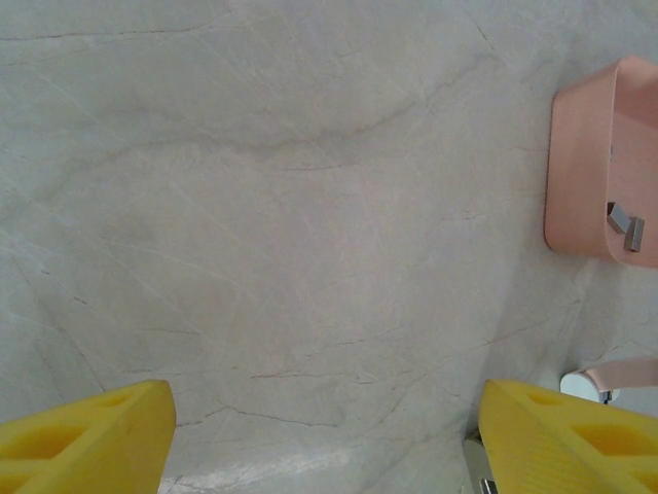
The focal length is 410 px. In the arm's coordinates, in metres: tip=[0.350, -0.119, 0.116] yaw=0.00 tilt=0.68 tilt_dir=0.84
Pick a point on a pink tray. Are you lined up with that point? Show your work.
Pink tray: pixel (581, 154)
Spot straight below the gripper: (219, 335)
Gap right in the image ≈ 0.218 m
Gap up in the image ≈ 0.098 m
Image right, in the arm's axes = (cos(yaw), sin(yaw)) = (cos(0.00), sin(0.00)) = (1.000, 0.000)
Image up, in the arm's axes = (-sin(yaw), cos(yaw)) = (0.000, 1.000)
Move = gap right × image right + gap up × image up = 0.218 × (1.000, 0.000) + 0.098 × (0.000, 1.000) = (0.218, 0.098) m
New position = tip + move = (0.350, -0.119) + (0.218, 0.098) = (0.568, -0.021) m
Length of the move = √(0.218² + 0.098²) = 0.239 m
Lined up (within 0.02 m)? 0.239 ≥ 0.02, so no
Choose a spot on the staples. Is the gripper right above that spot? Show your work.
Staples: pixel (624, 224)
Spot straight below the gripper: (219, 335)
Gap right in the image ≈ 0.310 m
Gap up in the image ≈ 0.059 m
Image right, in the arm's axes = (cos(yaw), sin(yaw)) = (cos(0.00), sin(0.00)) = (1.000, 0.000)
Image up, in the arm's axes = (-sin(yaw), cos(yaw)) = (0.000, 1.000)
Move = gap right × image right + gap up × image up = 0.310 × (1.000, 0.000) + 0.059 × (0.000, 1.000) = (0.310, 0.059) m
New position = tip + move = (0.350, -0.119) + (0.310, 0.059) = (0.660, -0.060) m
Length of the move = √(0.310² + 0.059²) = 0.316 m
Lined up (within 0.02 m)? 0.316 ≥ 0.02, so no
